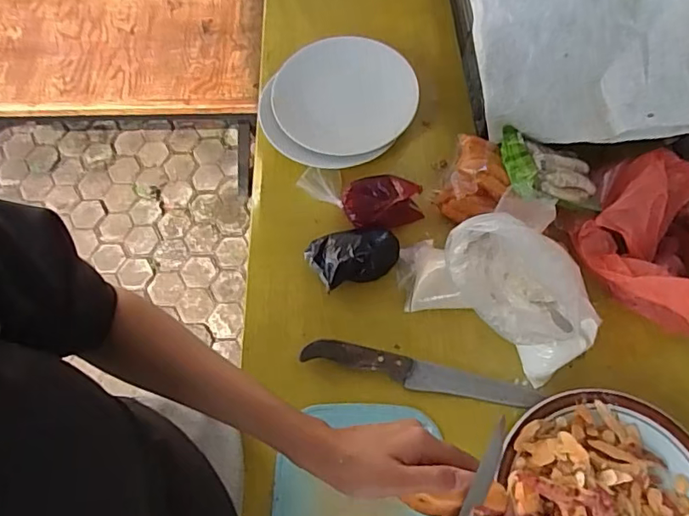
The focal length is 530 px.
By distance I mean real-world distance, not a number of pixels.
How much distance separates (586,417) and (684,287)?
17.5cm

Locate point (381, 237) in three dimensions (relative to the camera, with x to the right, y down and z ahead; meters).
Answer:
(0.045, -0.026, 0.659)

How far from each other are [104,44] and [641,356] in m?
1.180

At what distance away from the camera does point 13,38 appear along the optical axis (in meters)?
1.186

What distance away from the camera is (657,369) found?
63.1 centimetres

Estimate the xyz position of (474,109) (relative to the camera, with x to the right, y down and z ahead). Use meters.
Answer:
(0.176, -0.201, 0.715)

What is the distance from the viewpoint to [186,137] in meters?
1.688

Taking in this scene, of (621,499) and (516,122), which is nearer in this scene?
(621,499)

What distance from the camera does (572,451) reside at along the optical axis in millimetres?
547

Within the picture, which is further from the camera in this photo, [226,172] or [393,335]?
[226,172]

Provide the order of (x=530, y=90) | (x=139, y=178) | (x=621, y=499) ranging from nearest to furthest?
(x=621, y=499), (x=530, y=90), (x=139, y=178)

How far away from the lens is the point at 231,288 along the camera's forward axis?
4.852 ft

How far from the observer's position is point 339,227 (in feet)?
2.223

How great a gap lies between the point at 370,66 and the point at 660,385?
1.831 ft

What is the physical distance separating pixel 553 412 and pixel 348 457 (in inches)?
12.23

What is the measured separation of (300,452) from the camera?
378 millimetres

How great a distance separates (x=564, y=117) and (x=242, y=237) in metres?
1.067

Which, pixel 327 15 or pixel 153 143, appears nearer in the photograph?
pixel 327 15

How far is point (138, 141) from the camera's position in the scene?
168.7cm

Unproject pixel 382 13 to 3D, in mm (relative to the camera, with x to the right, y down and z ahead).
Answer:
(60, -383, 828)

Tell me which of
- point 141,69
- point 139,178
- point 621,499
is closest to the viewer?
point 621,499

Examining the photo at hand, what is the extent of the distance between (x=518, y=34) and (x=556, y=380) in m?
0.429

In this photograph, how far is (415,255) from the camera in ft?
2.084
